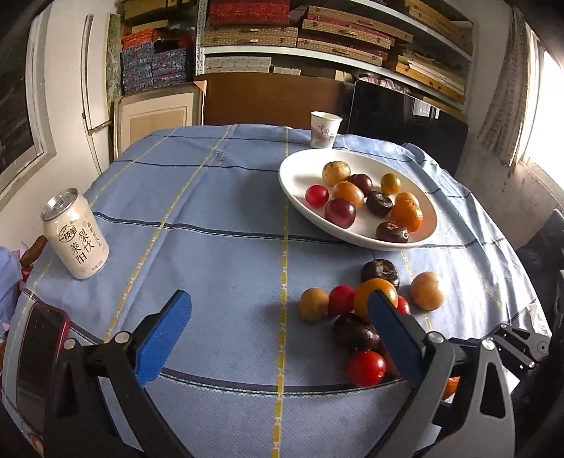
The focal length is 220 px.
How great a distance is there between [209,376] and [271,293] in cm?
9.6

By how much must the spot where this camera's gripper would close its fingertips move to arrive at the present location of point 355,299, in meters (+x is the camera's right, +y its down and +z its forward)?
(0.062, 0.020, 0.031)

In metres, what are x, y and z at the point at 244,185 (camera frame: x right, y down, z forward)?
(-0.055, -0.074, 0.333)

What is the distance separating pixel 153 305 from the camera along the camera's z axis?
0.565 feet

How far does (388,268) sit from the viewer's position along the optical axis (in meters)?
0.206

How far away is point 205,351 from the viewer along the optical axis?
0.151 metres

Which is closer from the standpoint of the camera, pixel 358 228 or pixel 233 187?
pixel 358 228

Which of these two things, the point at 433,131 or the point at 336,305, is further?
the point at 433,131

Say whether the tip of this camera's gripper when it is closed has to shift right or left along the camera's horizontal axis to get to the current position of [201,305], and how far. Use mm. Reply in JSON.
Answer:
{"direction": "left", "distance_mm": 70}

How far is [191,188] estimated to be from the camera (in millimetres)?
314

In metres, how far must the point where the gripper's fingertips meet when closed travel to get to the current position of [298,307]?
0.072

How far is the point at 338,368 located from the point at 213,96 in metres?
1.369

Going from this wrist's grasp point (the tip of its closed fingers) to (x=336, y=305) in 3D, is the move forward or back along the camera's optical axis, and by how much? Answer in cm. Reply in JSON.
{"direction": "forward", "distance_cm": 4.3}

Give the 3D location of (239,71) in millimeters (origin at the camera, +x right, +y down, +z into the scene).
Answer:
(-237, -958, 1017)

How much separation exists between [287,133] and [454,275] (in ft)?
1.655

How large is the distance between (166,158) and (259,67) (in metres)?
1.046

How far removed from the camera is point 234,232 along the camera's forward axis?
0.254m

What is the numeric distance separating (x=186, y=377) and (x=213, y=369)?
24 mm

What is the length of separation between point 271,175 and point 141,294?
0.897 feet

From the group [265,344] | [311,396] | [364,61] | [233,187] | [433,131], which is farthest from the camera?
[433,131]

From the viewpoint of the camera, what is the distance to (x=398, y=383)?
0.439ft

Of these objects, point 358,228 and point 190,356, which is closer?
point 190,356

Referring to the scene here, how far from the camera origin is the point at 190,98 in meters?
1.012

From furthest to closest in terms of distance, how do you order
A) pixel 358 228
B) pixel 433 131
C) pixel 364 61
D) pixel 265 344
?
pixel 433 131, pixel 364 61, pixel 358 228, pixel 265 344

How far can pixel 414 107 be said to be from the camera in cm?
99.8

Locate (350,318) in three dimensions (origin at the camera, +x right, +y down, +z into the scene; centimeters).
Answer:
(5.8, 6.9, 15.8)

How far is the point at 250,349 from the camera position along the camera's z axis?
6.22 inches
